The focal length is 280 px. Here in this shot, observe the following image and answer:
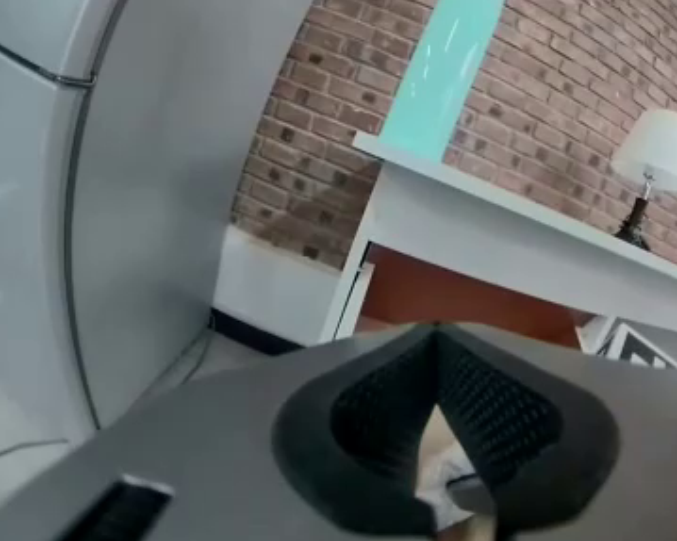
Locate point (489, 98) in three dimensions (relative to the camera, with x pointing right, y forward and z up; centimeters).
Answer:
(39.5, 60.0, 46.3)

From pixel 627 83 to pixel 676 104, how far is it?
0.920ft

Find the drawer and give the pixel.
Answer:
(451, 310)

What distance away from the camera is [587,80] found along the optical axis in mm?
497

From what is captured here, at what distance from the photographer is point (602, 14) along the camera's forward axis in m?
0.38

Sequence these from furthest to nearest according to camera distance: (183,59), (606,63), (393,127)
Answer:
(606,63), (183,59), (393,127)

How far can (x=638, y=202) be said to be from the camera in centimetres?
42.4

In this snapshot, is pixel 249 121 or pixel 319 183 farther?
pixel 319 183

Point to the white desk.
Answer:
(583,244)

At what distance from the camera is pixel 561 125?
22.73 inches

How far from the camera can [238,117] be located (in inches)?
23.63

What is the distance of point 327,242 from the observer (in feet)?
2.79

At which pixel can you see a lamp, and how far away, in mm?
[651,159], 327 mm

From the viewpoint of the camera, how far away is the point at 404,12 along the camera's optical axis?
1.824 feet

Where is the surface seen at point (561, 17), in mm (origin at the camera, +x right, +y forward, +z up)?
(620, 439, 734)

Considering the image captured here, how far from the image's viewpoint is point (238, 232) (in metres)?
0.89

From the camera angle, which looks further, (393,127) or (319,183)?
(319,183)

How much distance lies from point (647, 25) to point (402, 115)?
1.18 m

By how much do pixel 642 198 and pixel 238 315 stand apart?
1225 millimetres

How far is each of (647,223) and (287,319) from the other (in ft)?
4.30
